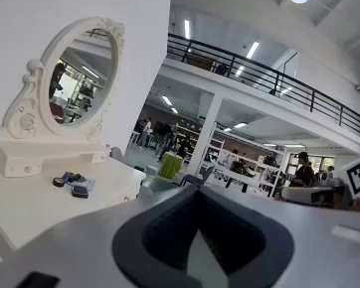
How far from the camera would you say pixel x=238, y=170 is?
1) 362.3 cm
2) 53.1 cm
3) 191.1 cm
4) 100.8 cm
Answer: 1)
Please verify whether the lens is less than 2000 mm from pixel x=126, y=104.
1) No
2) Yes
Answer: 2)
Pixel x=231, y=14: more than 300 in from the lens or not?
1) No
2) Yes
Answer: 1)
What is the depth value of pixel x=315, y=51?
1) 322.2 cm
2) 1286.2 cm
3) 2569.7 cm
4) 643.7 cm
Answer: 1)
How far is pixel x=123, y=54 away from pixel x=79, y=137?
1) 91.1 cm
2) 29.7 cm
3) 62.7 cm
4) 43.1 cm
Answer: 3)
